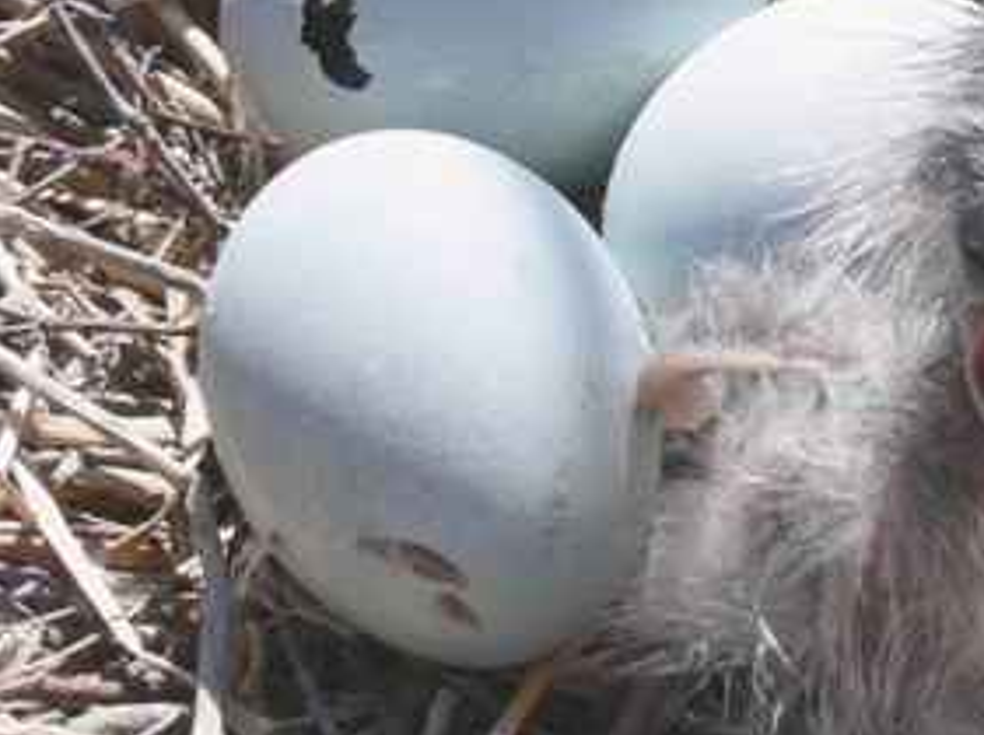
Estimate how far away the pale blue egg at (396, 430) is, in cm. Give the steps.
Opposite edges: (423, 132), (426, 661)
Physical size ≈ 5.1 cm
Size in pixels = sqrt((426 - 423)^2 + (661 - 132)^2) = 529 px
Focal length ≈ 4210 px
Distance = focal length * physical size / size in pixels = 4210 * 5.1 / 529 = 40.6 cm
